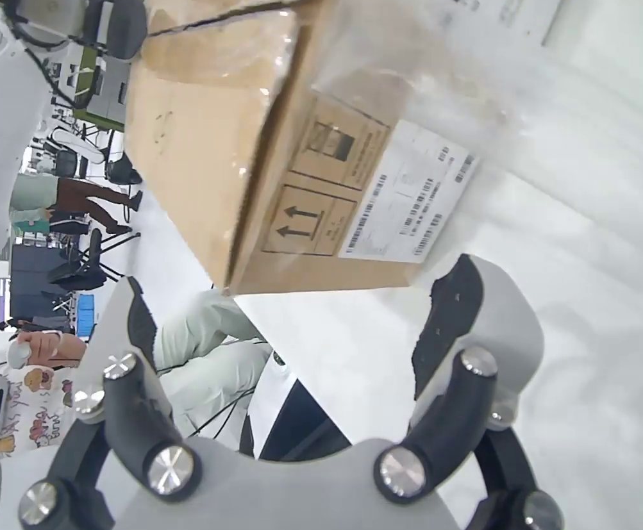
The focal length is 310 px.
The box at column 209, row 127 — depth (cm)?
about 15.0 centimetres

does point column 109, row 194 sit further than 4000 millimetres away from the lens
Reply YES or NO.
NO

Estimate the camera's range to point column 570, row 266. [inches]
about 7.0 inches

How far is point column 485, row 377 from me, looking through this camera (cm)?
about 7.2 centimetres

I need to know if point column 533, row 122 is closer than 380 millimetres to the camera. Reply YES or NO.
YES

